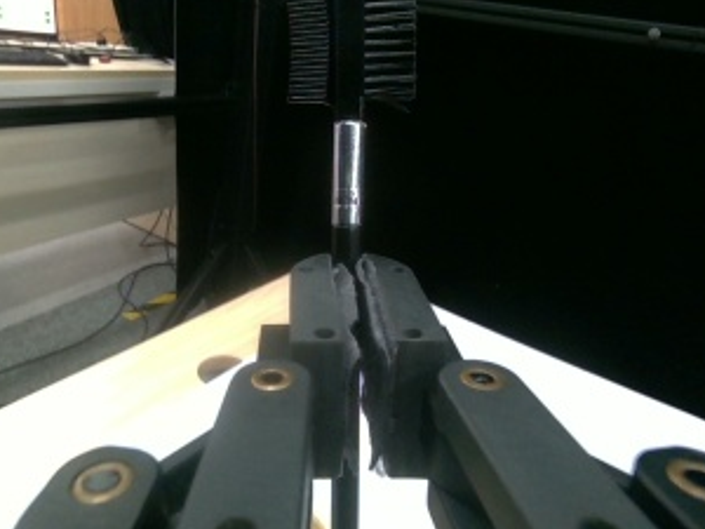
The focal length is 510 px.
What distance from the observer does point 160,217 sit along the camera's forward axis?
194.7 centimetres

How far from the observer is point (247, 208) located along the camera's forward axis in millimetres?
1455

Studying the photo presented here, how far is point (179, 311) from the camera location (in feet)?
4.648

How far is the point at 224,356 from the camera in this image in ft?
1.578

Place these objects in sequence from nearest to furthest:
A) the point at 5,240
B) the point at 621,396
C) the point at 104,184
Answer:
the point at 621,396, the point at 5,240, the point at 104,184

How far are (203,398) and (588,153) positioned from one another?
34.12 inches

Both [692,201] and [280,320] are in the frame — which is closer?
[280,320]

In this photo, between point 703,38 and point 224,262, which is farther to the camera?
point 224,262

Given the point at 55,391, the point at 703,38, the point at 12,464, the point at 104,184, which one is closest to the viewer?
the point at 12,464

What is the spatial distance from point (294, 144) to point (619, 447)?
1041 millimetres

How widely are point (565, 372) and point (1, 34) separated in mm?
1560

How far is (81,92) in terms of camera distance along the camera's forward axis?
4.119ft

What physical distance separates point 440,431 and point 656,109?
1.032 meters

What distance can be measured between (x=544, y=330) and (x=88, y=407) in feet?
3.158

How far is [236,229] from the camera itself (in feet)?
4.816

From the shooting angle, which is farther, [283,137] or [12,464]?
[283,137]

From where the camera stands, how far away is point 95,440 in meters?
0.360

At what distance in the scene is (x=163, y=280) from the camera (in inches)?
71.68

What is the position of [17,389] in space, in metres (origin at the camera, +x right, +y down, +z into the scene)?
(-0.854, 0.318, 1.210)

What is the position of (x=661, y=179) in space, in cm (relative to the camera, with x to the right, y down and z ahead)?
(53.7, -14.9, 95.0)

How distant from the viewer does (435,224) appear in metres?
1.179

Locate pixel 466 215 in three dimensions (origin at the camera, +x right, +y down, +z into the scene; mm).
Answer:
(242, -107, 1138)

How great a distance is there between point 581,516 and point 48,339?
163.6cm
